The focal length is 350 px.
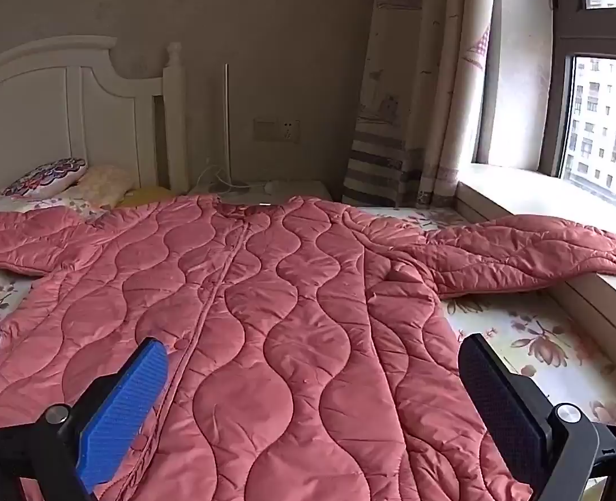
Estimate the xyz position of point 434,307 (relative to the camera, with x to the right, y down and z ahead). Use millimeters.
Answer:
(138, 63, 362)

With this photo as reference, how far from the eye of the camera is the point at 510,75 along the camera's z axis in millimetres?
772

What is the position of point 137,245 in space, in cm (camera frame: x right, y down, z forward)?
(-26.0, -0.6, 49.0)

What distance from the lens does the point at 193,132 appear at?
4.193ft

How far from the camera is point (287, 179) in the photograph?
1398 mm

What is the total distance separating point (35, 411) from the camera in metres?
0.207

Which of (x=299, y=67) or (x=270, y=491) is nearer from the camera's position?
(x=270, y=491)

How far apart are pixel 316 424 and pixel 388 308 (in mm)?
160

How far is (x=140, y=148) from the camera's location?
4.093ft

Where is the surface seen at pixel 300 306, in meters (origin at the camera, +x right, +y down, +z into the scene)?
(-0.008, 0.059, 0.371)

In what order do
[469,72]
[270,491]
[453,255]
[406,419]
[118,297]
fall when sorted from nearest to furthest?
1. [270,491]
2. [406,419]
3. [118,297]
4. [453,255]
5. [469,72]

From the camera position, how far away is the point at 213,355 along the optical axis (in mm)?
298

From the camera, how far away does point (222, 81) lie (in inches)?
45.19

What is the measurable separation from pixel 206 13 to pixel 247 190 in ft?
2.399

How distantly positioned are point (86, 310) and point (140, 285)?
0.249 ft

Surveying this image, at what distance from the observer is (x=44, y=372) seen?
0.250 meters

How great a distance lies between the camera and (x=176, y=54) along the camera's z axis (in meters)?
1.099

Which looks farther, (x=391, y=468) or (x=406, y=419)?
(x=406, y=419)

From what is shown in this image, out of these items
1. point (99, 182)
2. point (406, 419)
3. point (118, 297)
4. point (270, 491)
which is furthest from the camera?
point (99, 182)

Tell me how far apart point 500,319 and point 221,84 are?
4.059 feet

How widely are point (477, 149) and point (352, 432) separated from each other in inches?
35.41

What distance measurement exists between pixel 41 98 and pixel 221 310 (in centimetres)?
147.3

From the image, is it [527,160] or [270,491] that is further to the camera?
[527,160]
